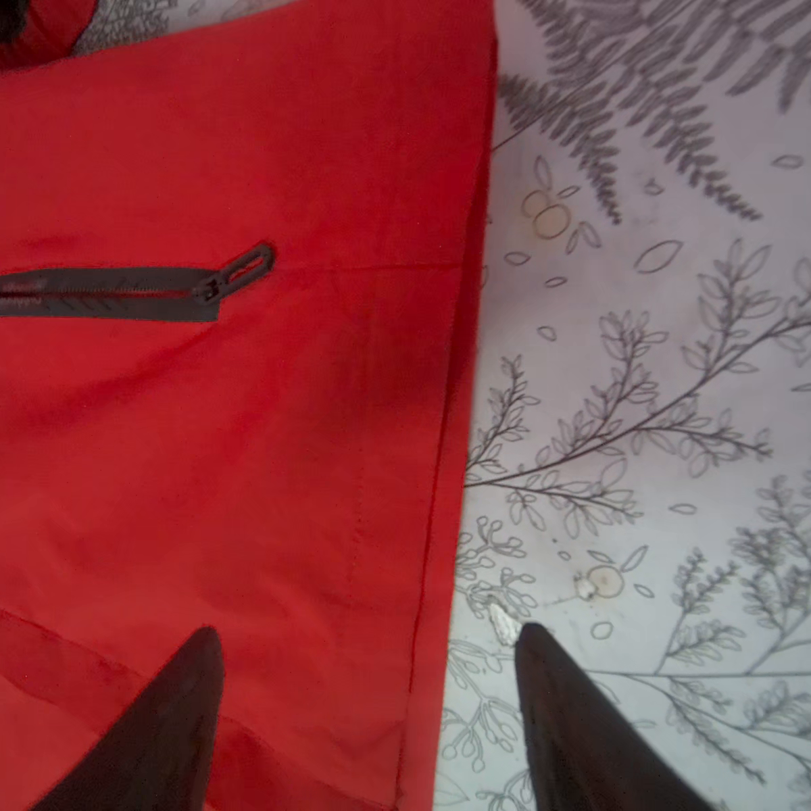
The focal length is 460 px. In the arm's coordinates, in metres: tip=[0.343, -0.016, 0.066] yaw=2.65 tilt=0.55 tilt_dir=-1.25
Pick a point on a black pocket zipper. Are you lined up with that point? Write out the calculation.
Black pocket zipper: pixel (146, 294)
Where the gripper would land: (437, 557)
Offset right in the picture: about -0.098 m
Offset up in the picture: about 0.078 m
Picture right, in the arm's axes = (cos(yaw), sin(yaw)) = (cos(2.65), sin(2.65)) = (-0.882, 0.472)
Picture up, in the arm's axes = (-sin(yaw), cos(yaw)) = (-0.472, -0.882)
Move = offset right * picture right + offset up * picture up = -0.098 * (-0.882, 0.472) + 0.078 * (-0.472, -0.882) = (0.050, -0.115) m
Target = tip + move = (0.343, -0.016) + (0.050, -0.115) = (0.393, -0.131) m
Length of the move = sqrt(0.050^2 + (-0.115)^2) = 0.125 m
Lined up (within 0.02 m)? 0.125 >= 0.02, so no
